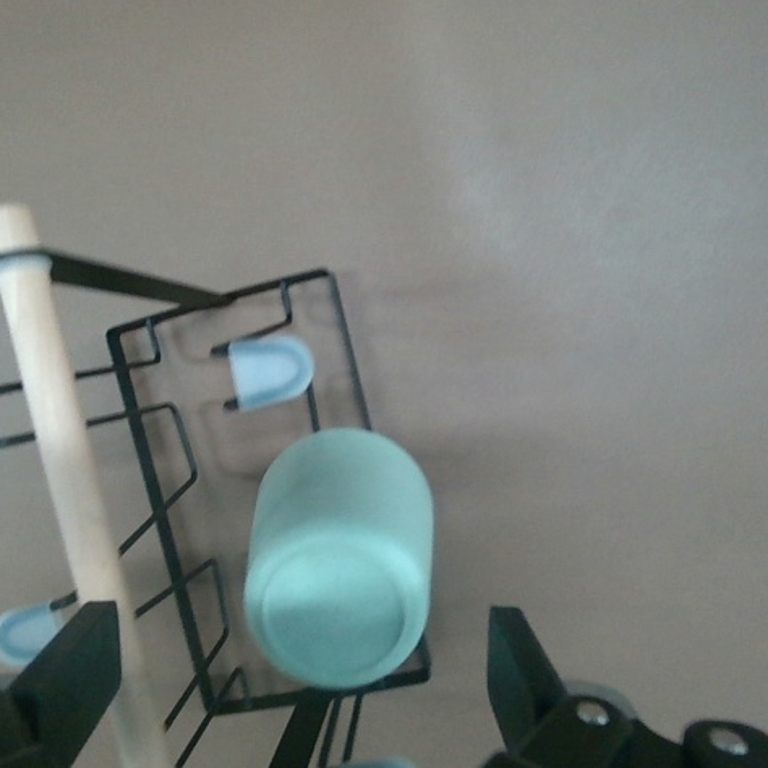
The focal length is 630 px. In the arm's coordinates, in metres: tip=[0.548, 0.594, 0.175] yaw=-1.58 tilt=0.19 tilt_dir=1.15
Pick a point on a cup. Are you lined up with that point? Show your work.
Cup: at (339, 559)
Spot straight below the gripper: (327, 589)
Gap right in the image: about 0.004 m
Gap up in the image: about 0.009 m
Image right, in the arm's axes = (cos(yaw), sin(yaw)) = (cos(-1.58), sin(-1.58)) = (-0.009, -1.000)
Image up, in the arm's axes = (-sin(yaw), cos(yaw)) = (1.000, -0.009)
Move = gap right * image right + gap up * image up = 0.004 * (-0.009, -1.000) + 0.009 * (1.000, -0.009) = (0.009, -0.004) m
New position = tip + move = (0.548, 0.594) + (0.009, -0.004) = (0.557, 0.590) m
Distance to move = sqrt(0.009^2 + (-0.004)^2) = 0.010 m
Lined up (within 0.02 m)? 0.010 < 0.02, so yes
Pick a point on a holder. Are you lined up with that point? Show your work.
Holder: at (141, 428)
Spot straight below the gripper: (327, 589)
Gap right in the image: about -0.136 m
Gap up in the image: about 0.032 m
Image right, in the arm's axes = (cos(yaw), sin(yaw)) = (cos(-1.58), sin(-1.58)) = (-0.009, -1.000)
Image up, in the arm's axes = (-sin(yaw), cos(yaw)) = (1.000, -0.009)
Move = gap right * image right + gap up * image up = -0.136 * (-0.009, -1.000) + 0.032 * (1.000, -0.009) = (0.033, 0.136) m
New position = tip + move = (0.548, 0.594) + (0.033, 0.136) = (0.581, 0.730) m
Distance to move = sqrt(0.033^2 + 0.136^2) = 0.140 m
Lined up (within 0.02 m)? 0.140 >= 0.02, so no
